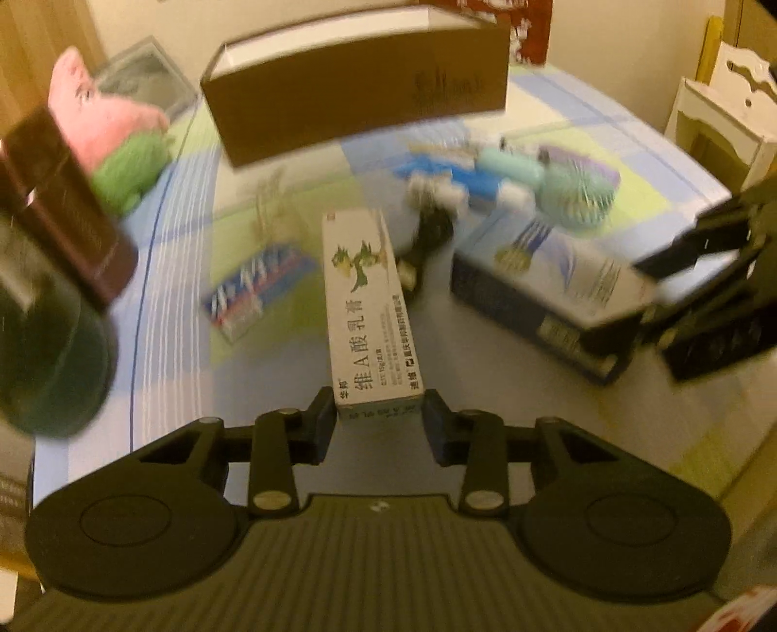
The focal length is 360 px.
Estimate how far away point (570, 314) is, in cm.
16.8
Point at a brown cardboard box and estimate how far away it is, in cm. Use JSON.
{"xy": [295, 86], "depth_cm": 30.7}
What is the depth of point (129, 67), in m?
0.398
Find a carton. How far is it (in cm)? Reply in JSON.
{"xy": [376, 374], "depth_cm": 14.3}
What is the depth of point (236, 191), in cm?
34.7
